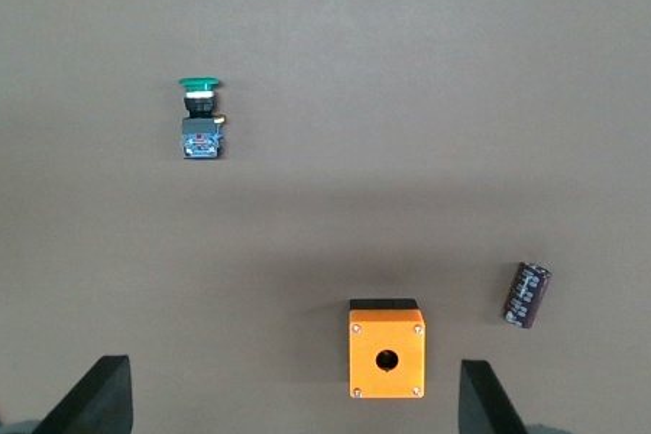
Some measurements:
From the jaws, how far left or right is the orange box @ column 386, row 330 (meters)? Answer in JSON. Use signs: + is right. Answer: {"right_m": 0.061}
